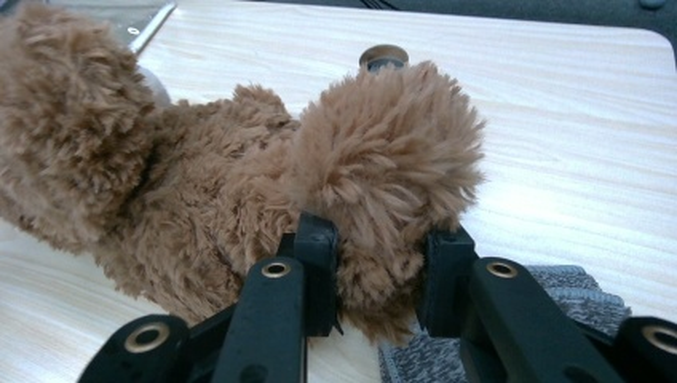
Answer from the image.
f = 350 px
So how far away from us is the spot at pixel column 417, row 86 in this picture? Use a full sentence. The camera depth at the spot at pixel column 417, row 86 is 9.1 cm.
how far the spot at pixel column 636, row 227 from the fluffy leg at column 391, row 160
Use a full sentence. Taking depth into account, the spot at pixel column 636, row 227 and the fluffy leg at column 391, row 160 are 23.9 cm apart.
Roughly how much farther back than the spot at pixel column 412, row 235 is the spot at pixel column 64, row 355? Use a full sentence. The spot at pixel column 64, row 355 is farther from the camera than the spot at pixel column 412, row 235 by 15.3 cm.
Please report the distance between the lens and the spot at pixel column 636, row 227. Use a full sentence. The spot at pixel column 636, row 227 sits 23.2 cm from the camera.
